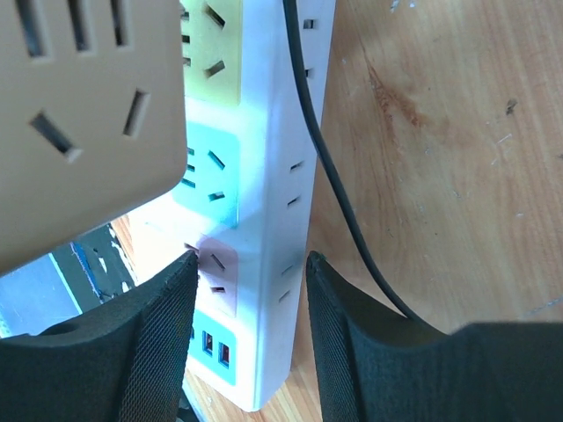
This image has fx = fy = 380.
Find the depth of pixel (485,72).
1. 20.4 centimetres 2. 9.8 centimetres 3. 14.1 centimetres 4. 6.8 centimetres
2.
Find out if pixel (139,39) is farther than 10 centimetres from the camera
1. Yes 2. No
2.
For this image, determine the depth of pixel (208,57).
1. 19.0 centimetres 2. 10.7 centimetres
2.
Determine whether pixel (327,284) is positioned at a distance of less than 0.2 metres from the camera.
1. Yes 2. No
1.
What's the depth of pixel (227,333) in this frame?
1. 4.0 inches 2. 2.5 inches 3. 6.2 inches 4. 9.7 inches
3.
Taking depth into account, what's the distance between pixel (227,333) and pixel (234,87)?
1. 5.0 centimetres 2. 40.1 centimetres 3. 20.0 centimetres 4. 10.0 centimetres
4.
